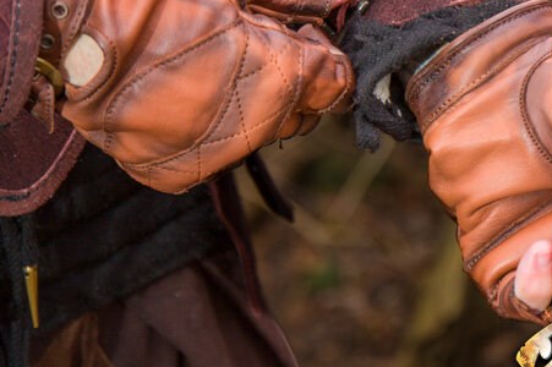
Operator: What's the distance to the fingerless leather glove seen at (186, 54) from the camera position (millimetres)? Digits only.
Robot: 697
